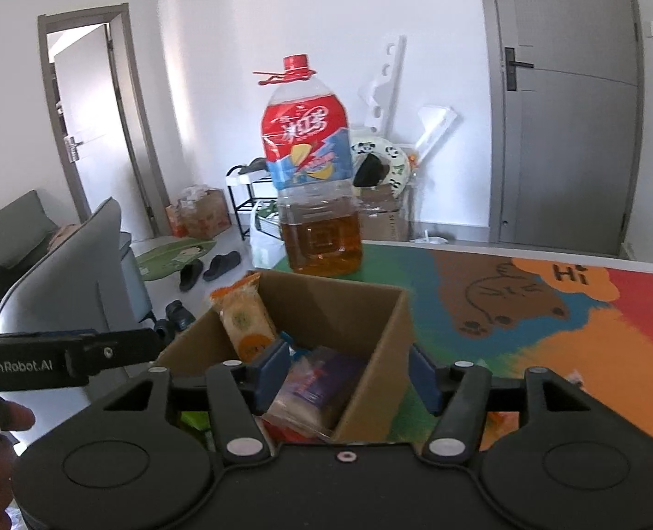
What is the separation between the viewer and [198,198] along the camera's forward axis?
244.6cm

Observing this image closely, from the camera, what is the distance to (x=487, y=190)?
1.75 m

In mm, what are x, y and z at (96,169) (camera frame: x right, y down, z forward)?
(-2085, -852, 2516)

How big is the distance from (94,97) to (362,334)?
3.11m

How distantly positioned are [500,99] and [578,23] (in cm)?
65.2

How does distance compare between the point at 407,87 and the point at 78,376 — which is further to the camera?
the point at 407,87

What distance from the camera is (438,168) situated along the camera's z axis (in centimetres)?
180.6

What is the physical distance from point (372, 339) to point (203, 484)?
0.871ft

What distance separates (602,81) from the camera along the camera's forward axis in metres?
1.13

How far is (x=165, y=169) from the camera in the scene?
8.362 ft

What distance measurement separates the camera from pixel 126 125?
2308mm

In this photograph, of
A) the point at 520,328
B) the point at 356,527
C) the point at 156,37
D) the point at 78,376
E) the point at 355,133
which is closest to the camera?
the point at 356,527

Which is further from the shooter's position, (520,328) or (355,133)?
(355,133)

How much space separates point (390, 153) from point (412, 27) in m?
0.73

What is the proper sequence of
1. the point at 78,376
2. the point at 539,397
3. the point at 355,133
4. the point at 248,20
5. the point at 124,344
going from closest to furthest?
1. the point at 539,397
2. the point at 78,376
3. the point at 124,344
4. the point at 355,133
5. the point at 248,20

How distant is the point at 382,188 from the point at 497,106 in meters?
0.77

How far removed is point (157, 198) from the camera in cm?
260.4

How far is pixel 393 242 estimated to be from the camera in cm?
55.1

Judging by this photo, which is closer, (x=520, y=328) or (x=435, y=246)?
(x=520, y=328)

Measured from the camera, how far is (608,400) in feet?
0.73

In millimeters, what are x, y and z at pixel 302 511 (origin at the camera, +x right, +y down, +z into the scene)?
(-4, 37, 42)

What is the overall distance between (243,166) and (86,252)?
1.87 metres

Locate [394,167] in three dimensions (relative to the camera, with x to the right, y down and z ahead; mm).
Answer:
(323, -470, 1587)
